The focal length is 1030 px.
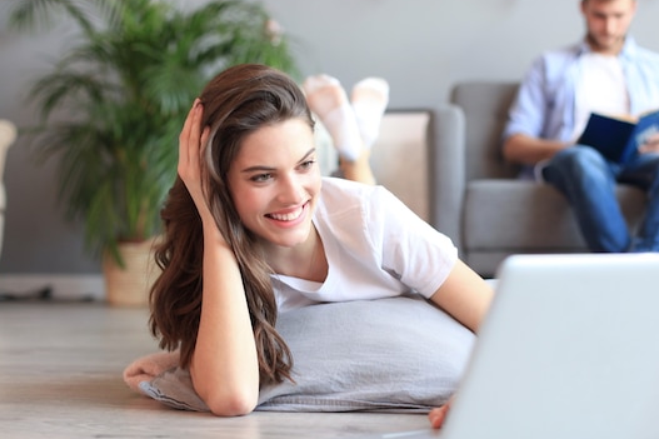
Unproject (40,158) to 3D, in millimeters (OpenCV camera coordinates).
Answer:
(-1291, -274, 4641)

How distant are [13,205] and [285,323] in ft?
10.8

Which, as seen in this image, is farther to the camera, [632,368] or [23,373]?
[23,373]

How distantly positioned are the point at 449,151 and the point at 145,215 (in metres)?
1.38

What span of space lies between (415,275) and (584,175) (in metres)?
1.68

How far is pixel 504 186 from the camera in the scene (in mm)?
3406

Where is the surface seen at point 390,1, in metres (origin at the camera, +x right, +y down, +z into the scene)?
(0.26, -0.91, 4.32)

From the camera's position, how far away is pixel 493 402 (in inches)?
37.8

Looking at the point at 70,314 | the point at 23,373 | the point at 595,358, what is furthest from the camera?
the point at 70,314

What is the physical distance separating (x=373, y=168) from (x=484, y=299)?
2238 millimetres

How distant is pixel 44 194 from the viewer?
468 cm

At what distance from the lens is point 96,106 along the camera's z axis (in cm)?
407

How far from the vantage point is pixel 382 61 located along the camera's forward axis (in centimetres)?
434

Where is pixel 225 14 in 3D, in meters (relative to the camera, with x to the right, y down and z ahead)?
(-0.43, -0.86, 4.34)

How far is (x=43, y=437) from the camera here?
1378mm

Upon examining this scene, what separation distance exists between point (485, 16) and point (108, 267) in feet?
6.07

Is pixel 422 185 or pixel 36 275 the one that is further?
pixel 36 275

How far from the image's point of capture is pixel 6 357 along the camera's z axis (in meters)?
2.38

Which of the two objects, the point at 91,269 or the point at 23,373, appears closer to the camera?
the point at 23,373

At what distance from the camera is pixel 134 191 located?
4.13 metres

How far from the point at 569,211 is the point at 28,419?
2.24 meters

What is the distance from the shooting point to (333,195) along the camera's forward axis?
166 cm

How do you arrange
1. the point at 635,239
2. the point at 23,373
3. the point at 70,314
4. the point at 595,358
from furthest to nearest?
the point at 70,314
the point at 635,239
the point at 23,373
the point at 595,358
